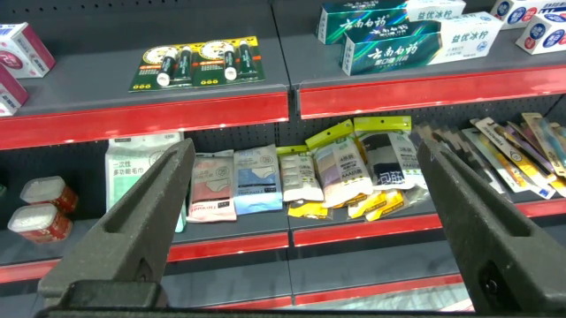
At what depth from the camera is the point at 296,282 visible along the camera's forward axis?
3.191ft

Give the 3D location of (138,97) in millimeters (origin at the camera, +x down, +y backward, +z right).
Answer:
(-78, -377, -181)

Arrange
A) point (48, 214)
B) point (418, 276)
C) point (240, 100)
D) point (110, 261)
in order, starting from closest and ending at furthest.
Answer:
point (110, 261) → point (240, 100) → point (48, 214) → point (418, 276)

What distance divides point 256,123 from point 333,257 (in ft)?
2.481

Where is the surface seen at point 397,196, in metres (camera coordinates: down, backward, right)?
(0.086, -0.662, 0.266)

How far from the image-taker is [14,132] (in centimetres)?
37.8

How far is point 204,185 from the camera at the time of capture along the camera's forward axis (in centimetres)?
74.4

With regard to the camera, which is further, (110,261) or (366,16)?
(366,16)

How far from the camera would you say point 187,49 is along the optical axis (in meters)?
0.433

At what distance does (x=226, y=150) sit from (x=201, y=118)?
43.5cm

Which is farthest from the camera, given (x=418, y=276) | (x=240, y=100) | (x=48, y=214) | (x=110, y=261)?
(x=418, y=276)

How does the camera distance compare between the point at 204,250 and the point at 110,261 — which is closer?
the point at 110,261

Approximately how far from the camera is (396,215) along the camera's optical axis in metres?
0.687

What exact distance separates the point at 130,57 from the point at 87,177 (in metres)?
0.518

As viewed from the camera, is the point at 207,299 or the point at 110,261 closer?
the point at 110,261

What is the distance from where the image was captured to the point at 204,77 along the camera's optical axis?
1.323 feet

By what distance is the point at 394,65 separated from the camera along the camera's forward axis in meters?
0.398

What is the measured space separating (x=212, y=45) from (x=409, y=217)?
56.6cm

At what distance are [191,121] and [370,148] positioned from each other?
484mm

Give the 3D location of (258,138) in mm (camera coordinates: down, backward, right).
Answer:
(-56, -811, -59)

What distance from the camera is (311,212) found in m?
0.714

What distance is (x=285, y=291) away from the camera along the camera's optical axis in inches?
37.82

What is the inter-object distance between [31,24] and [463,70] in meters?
0.727
